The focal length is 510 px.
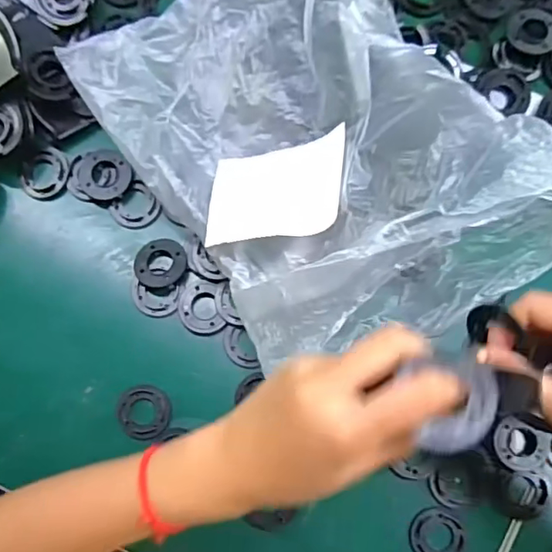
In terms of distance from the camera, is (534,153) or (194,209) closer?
(534,153)

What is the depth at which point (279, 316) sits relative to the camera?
316 millimetres

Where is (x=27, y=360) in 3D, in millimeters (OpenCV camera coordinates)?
(-213, 75, 417)

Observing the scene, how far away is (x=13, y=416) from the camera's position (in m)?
0.40

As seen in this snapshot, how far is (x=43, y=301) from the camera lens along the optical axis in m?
0.43

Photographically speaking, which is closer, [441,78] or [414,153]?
[414,153]

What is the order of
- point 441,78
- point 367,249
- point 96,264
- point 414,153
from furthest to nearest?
point 96,264 → point 441,78 → point 414,153 → point 367,249

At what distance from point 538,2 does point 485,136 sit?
0.868 ft

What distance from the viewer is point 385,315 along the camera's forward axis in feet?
1.28

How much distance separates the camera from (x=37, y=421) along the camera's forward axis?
1.314ft

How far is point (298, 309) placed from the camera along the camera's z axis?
0.31m

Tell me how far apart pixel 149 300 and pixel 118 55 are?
17.9cm

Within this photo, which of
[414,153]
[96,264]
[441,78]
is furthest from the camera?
[96,264]

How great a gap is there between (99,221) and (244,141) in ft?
0.46

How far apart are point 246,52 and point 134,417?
286 millimetres

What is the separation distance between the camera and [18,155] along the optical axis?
460 mm

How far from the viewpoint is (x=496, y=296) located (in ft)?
1.19

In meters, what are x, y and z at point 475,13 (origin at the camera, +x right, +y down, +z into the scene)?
(0.163, -0.206, 0.510)

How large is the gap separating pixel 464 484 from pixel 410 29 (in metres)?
0.37

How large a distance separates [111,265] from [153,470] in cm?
21.6

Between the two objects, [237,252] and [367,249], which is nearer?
[367,249]

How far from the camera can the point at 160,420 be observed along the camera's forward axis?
1.305 ft

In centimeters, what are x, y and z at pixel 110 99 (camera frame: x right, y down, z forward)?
(-12.4, -12.1, 40.9)
